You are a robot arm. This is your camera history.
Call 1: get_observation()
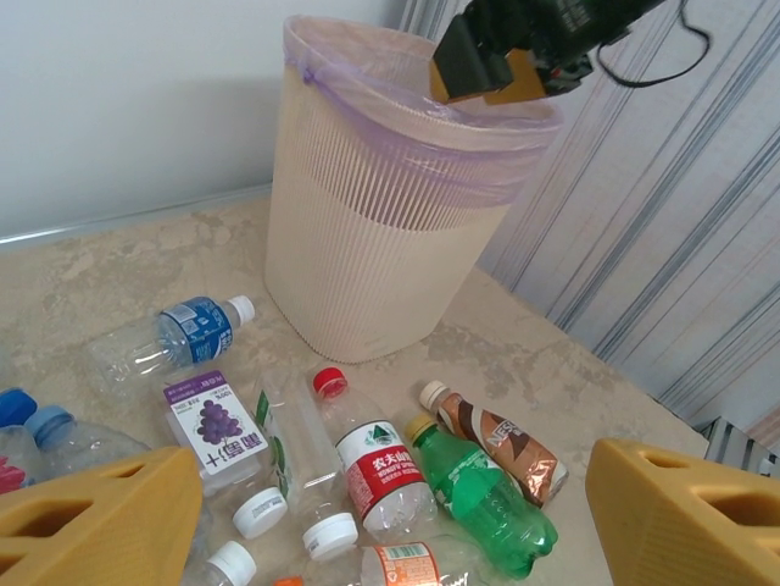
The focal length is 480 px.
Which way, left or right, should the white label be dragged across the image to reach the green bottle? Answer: Right
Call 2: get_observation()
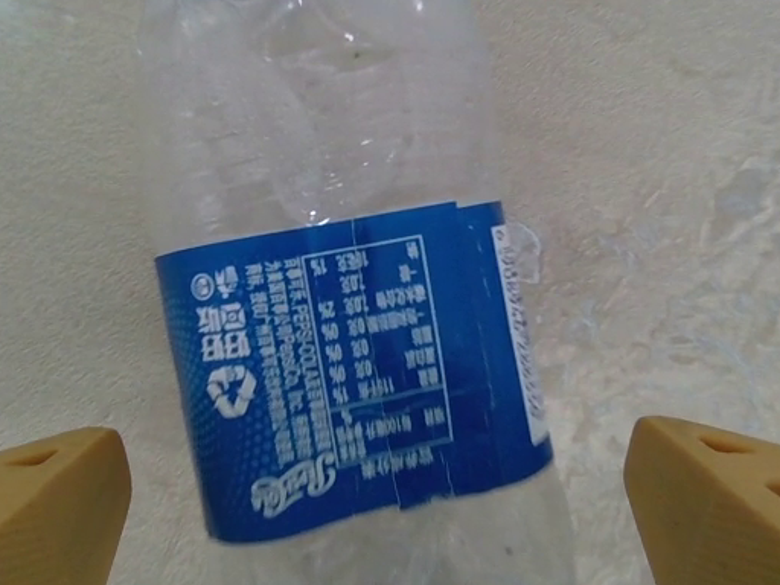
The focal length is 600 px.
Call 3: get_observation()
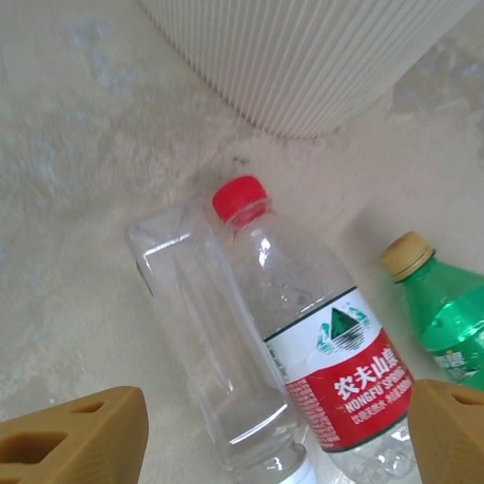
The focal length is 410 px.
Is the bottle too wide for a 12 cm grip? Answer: No
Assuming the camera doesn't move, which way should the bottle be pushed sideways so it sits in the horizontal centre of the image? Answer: Left
